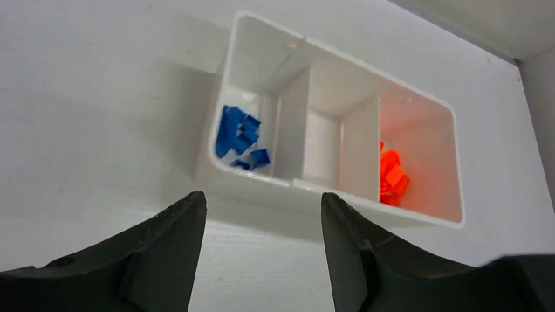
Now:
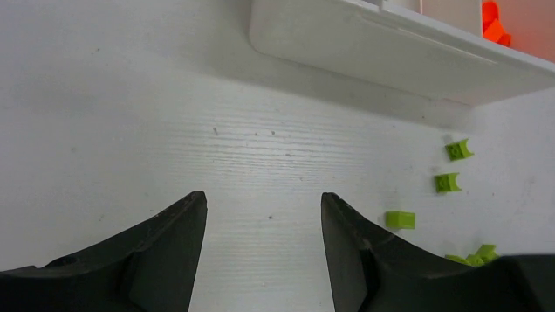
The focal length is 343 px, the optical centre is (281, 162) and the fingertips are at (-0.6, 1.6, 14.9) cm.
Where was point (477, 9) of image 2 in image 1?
[376, 170]
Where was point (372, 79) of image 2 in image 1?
[295, 210]
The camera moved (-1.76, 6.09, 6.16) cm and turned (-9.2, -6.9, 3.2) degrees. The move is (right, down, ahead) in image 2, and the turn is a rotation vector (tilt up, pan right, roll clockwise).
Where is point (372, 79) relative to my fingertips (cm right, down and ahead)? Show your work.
Same point in image 1: (295, 210)
Lens distortion: small
Without the rotation = (295, 210) rotated by (9.2, 6.9, -3.2) degrees = (338, 153)
Parallax in y = 153 - 79 = 74 px
Pixels from centre = 153 - 162 = -9 px
Depth = (focal length * move down - pixels from centre * move ahead) / parallax = (343 * 6.09 - (-9) * 6.16) / 74 = (2088.87 - (-55.44)) / 74 = 2144.31 / 74 = 29.0 cm
Right of the camera = (x - centre x) * depth / focal length = (372 - 281) * 29.0 / 343 = 7.7 cm
Down from the camera = (y - centre y) * depth / focal length = (79 - 162) * 29.0 / 343 = -7.0 cm
Offset = (right, down, depth) - fingertips = (7.7, -7.0, 29.0) - (-0.6, 1.6, 14.9) = (8.3, -8.6, 14.1) cm
Between the fingers? no
